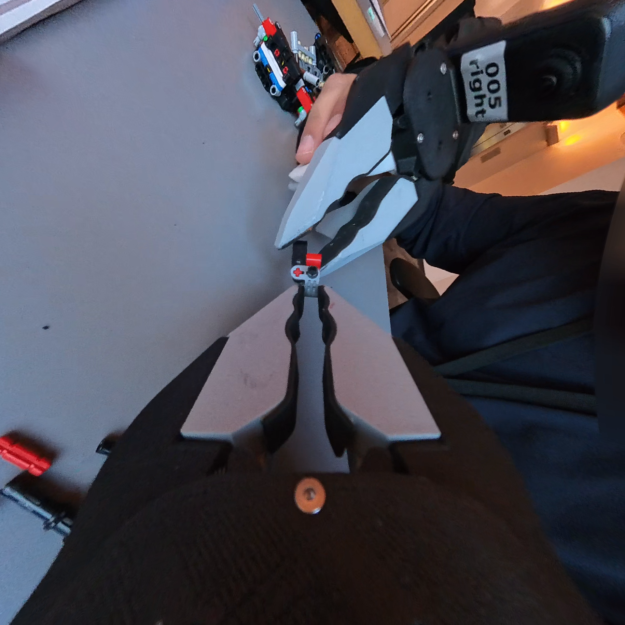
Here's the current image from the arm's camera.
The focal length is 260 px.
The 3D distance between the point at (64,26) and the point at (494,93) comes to 22.9 centimeters.
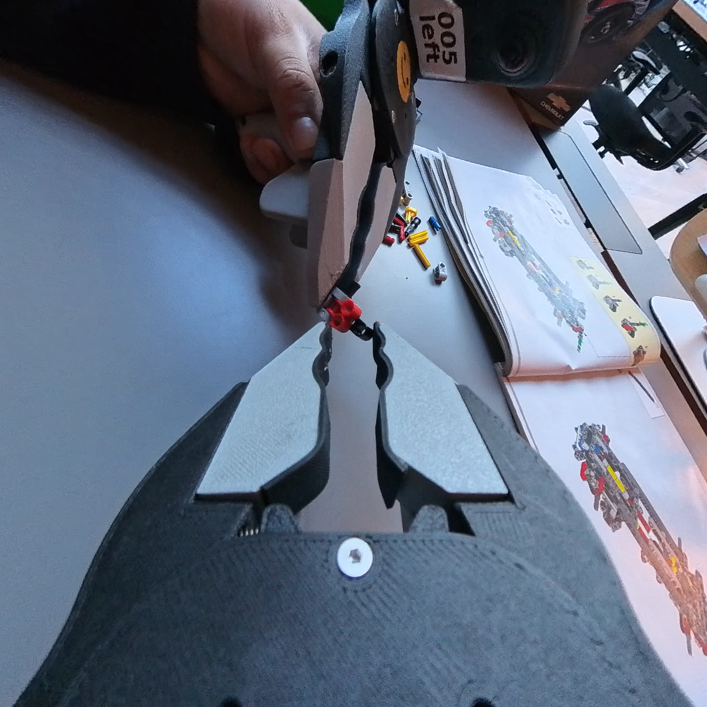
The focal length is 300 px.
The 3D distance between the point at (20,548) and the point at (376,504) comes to 15.0 centimeters.
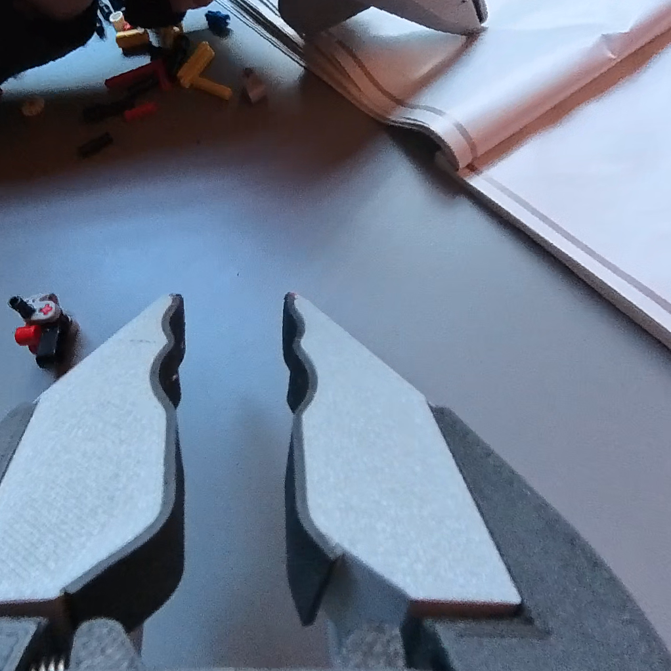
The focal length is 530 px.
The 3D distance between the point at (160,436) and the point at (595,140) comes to 17.6 centimeters.
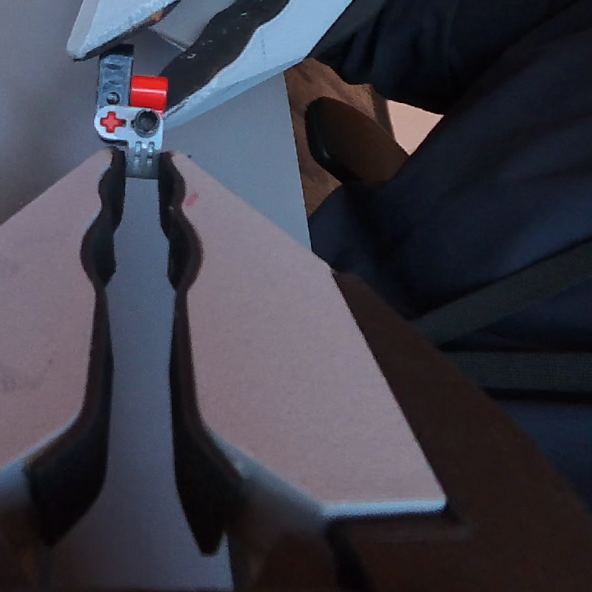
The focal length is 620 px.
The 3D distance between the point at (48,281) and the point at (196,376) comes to 2.8 centimeters.
